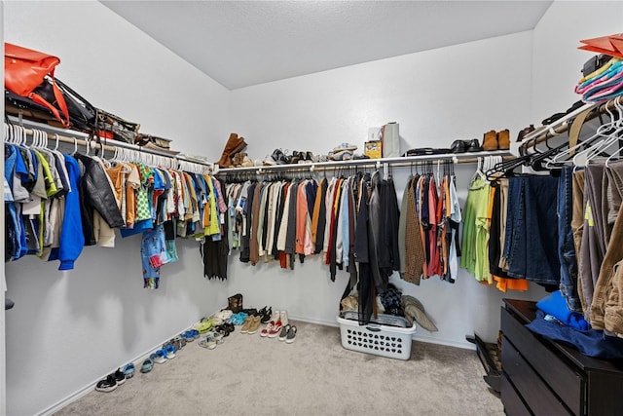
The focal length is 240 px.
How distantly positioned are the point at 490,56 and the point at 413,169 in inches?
46.1

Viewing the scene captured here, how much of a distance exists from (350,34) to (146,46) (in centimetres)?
180

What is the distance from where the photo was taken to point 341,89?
8.59ft

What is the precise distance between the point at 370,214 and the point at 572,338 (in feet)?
4.12

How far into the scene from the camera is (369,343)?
83.0 inches

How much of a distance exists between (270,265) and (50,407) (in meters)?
1.87

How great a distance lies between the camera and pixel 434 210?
188 centimetres

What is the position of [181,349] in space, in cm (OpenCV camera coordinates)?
(-118, 128, 221)

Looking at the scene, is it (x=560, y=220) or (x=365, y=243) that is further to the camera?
(x=365, y=243)

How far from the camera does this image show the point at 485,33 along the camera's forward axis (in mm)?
2107

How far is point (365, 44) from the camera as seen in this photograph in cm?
224

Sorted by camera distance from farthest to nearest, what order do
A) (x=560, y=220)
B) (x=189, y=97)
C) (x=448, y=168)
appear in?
1. (x=189, y=97)
2. (x=448, y=168)
3. (x=560, y=220)

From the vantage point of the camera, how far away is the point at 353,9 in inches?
72.8

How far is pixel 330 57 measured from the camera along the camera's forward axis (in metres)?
2.45

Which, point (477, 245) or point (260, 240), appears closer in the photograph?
point (477, 245)

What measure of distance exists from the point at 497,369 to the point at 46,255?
3.02m

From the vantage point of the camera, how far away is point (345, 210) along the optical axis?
2.08 meters

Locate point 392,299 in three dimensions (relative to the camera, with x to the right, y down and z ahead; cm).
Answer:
(74, 84, 221)

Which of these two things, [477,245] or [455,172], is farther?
[455,172]

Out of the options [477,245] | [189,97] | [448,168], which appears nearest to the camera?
[477,245]

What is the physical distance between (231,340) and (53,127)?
2102mm

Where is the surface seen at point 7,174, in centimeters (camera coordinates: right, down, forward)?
(-133, -14, 106)

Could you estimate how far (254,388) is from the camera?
5.67ft
